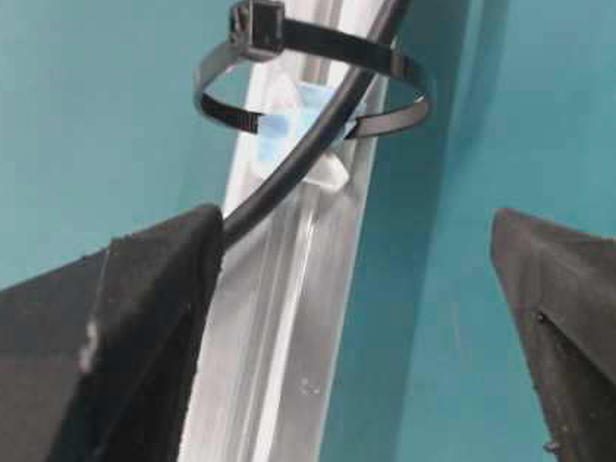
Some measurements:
Looking through the camera, the spot at (509, 242) is about 14 centimetres away.
Along the camera's viewing axis, the spot at (321, 144) is 19 centimetres out.
The distance of the spot at (321, 144) from the spot at (417, 153) is about 5 centimetres.
As for the spot at (517, 90) and the spot at (28, 319), the farther away is the spot at (517, 90).
The segment joining the spot at (509, 242) and the spot at (85, 22) has a length of 13 centimetres.
From where the picture was taken, the spot at (417, 153) is about 23 centimetres away.
The spot at (517, 90) and the spot at (28, 319) are 17 centimetres apart.
The camera is separated from the spot at (85, 22) by 23 centimetres.
